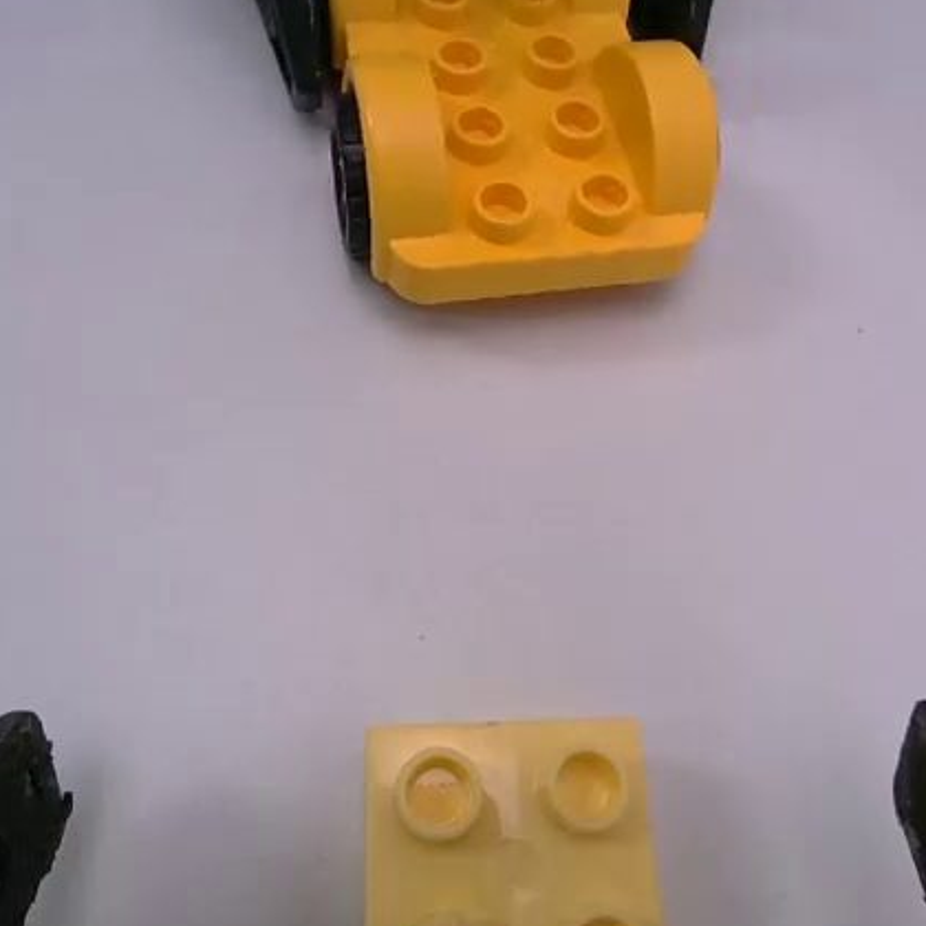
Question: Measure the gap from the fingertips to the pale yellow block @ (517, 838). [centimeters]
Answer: 0.9

